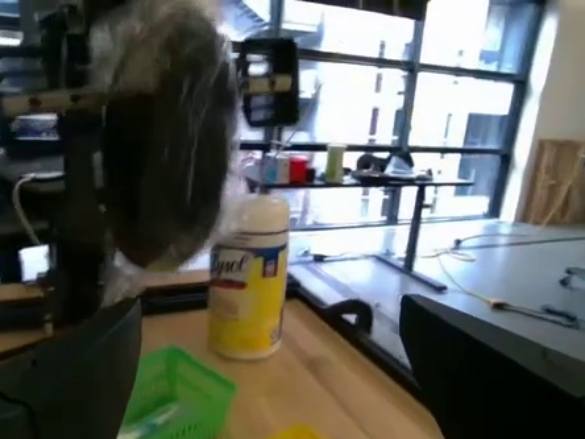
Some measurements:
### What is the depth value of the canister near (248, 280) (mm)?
~542 millimeters

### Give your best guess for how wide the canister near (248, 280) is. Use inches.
~3.9 inches

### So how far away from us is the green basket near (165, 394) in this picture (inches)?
~19.5 inches

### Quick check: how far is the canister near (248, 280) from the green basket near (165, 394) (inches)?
~6.6 inches

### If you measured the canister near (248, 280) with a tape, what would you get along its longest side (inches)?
~8.6 inches

